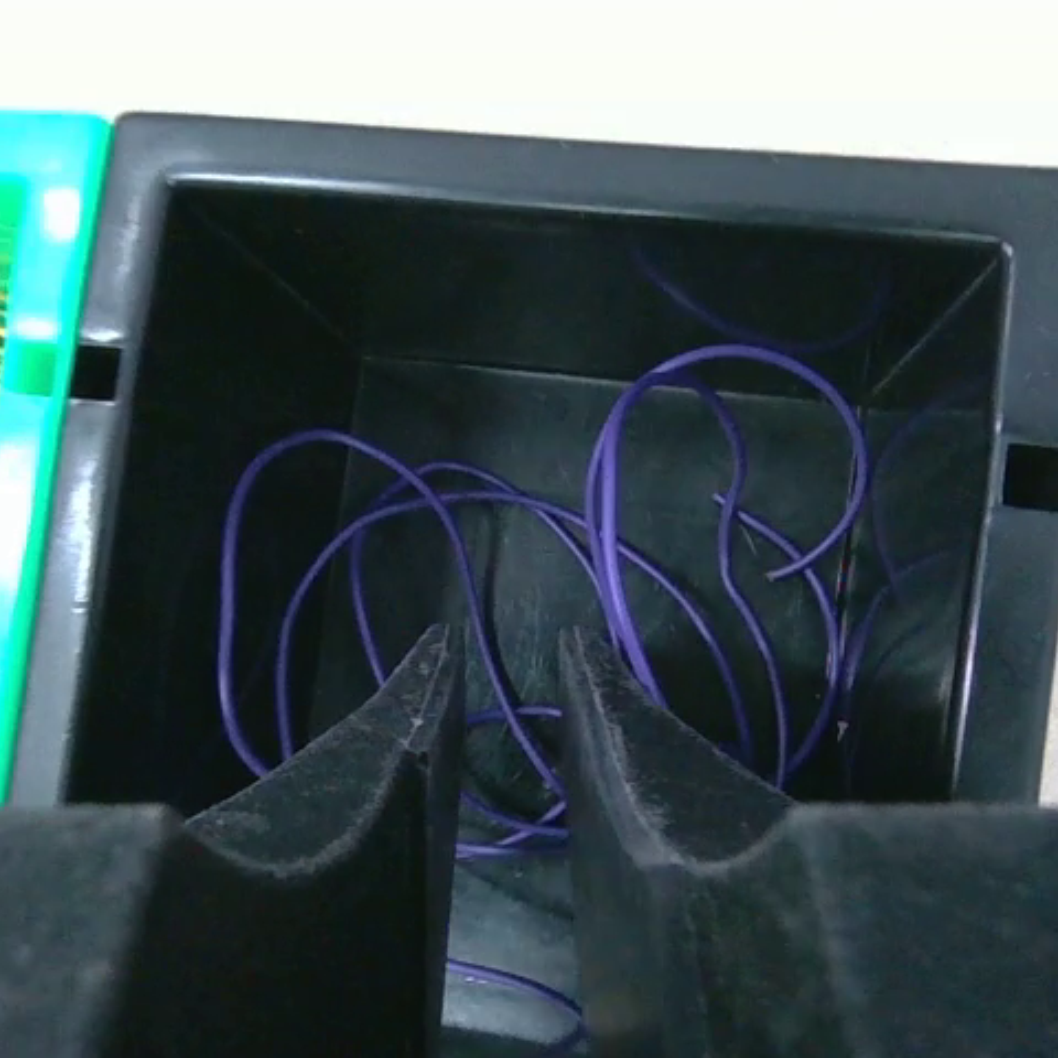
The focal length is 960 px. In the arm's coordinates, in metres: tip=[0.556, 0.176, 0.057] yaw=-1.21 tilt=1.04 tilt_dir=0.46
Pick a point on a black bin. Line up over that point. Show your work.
Black bin: at (408, 287)
Where the gripper would land: (538, 647)
Gap right in the picture: about -0.014 m
Gap up in the picture: about 0.053 m
Picture right, in the arm's axes = (cos(yaw), sin(yaw)) = (cos(-1.21), sin(-1.21)) = (0.353, -0.936)
Picture up, in the arm's axes = (-sin(yaw), cos(yaw)) = (0.936, 0.353)
Move = gap right * picture right + gap up * picture up = -0.014 * (0.353, -0.936) + 0.053 * (0.936, 0.353) = (0.045, 0.032) m
Goal = tip + move = (0.556, 0.176) + (0.045, 0.032) = (0.601, 0.208) m
Distance to move = sqrt(0.045^2 + 0.032^2) = 0.055 m
Lined up already (within 0.02 m)? 0.055 >= 0.02, so no
